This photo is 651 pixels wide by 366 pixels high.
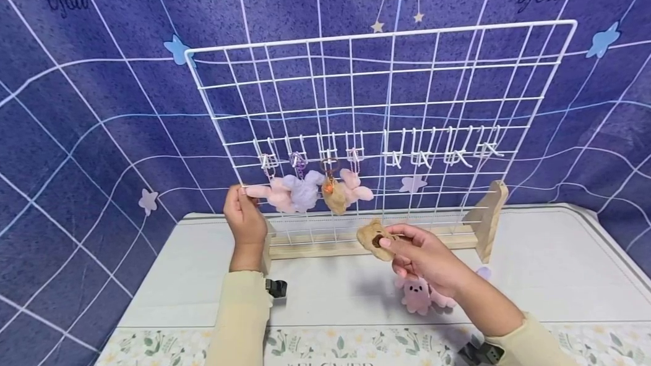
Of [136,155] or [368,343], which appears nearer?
[368,343]

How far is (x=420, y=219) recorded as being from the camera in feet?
2.442

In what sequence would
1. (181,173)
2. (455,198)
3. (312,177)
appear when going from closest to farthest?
1. (312,177)
2. (181,173)
3. (455,198)

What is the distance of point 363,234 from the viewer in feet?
1.450

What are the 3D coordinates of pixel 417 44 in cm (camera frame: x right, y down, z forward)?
(12.5, -20.9, 39.3)

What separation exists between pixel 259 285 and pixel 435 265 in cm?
27.5

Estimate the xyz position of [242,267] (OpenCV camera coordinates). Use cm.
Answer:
(-13.6, 15.5, 49.4)

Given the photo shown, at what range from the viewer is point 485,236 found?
22.59 inches

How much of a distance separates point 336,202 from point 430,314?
0.950 feet

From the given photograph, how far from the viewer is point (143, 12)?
0.409 metres

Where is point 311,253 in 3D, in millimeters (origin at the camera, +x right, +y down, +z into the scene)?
(-29, 168, 640)

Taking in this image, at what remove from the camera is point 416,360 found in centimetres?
47.6

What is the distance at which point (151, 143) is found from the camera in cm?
60.3

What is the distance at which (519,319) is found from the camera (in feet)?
1.194

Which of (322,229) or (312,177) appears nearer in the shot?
(312,177)

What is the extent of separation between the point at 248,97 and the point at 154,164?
0.318 m

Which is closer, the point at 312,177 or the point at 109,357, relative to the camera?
the point at 312,177

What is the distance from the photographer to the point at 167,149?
611mm

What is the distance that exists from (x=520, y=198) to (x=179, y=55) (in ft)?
2.542

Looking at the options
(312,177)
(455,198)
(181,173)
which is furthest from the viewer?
(455,198)

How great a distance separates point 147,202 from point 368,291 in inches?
20.48

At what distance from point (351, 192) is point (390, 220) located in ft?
0.926

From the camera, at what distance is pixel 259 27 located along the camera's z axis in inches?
16.20
